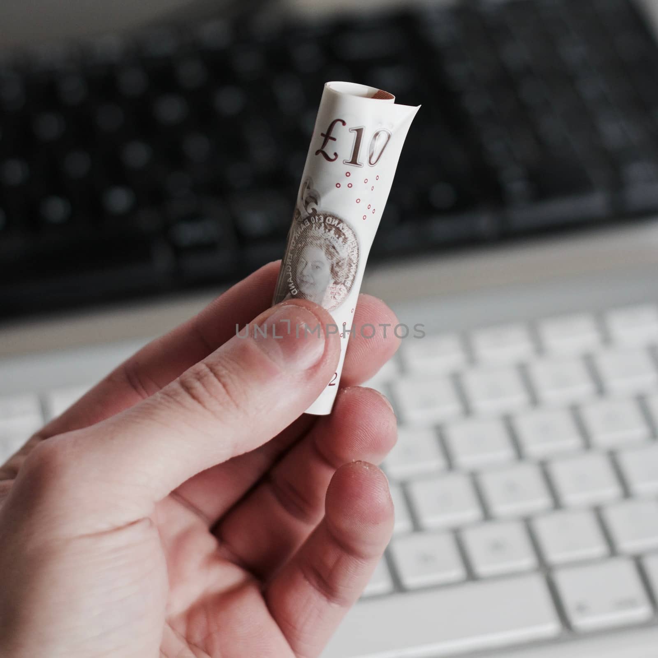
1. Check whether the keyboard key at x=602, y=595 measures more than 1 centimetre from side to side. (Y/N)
Y
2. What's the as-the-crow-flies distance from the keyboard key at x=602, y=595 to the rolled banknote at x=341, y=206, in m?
0.113 metres
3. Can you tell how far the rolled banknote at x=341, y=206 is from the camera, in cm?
24.3 centimetres
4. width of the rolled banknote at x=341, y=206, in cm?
1.8 centimetres
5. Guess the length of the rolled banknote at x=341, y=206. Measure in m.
0.070 metres
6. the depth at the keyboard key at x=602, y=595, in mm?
274 millimetres
